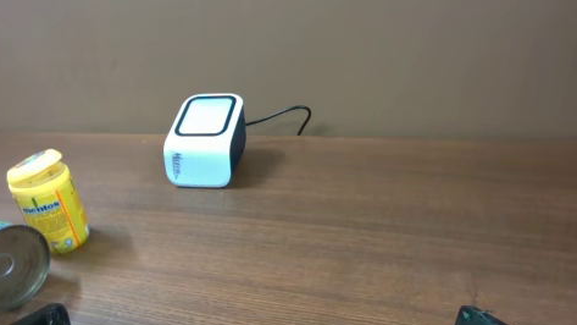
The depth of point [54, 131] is 76cm.
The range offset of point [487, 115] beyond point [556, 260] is 23cm.
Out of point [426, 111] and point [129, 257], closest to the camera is point [129, 257].
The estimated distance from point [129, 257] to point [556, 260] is 40cm.
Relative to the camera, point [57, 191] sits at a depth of 38cm.
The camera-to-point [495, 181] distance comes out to 48cm.
